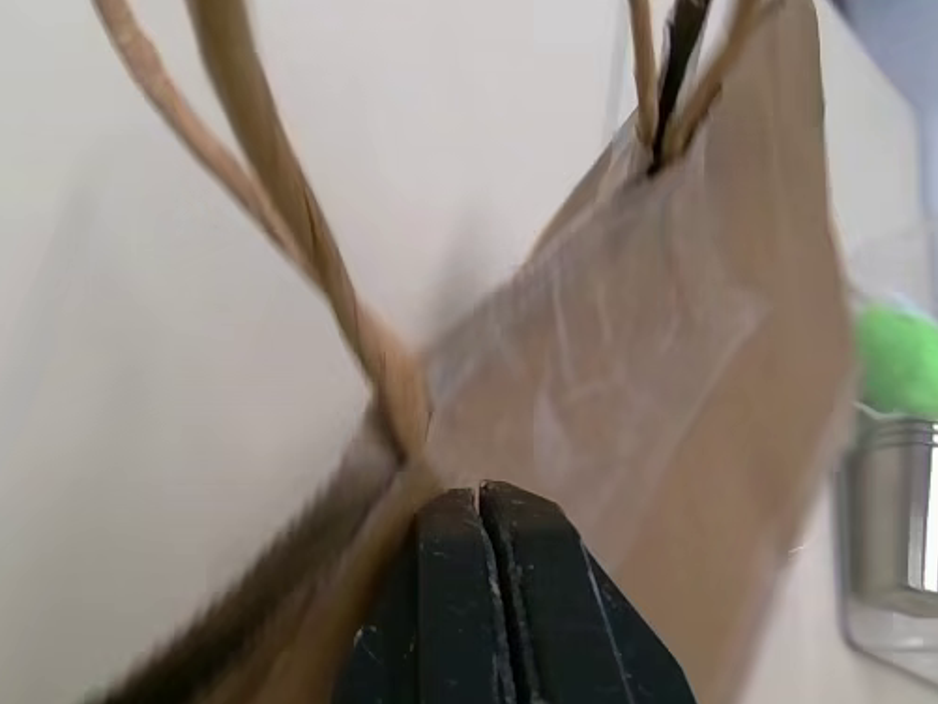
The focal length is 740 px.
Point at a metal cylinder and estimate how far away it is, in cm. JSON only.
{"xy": [914, 469], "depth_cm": 37.1}
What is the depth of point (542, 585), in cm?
6.9
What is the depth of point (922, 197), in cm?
63.0
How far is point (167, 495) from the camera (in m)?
0.171
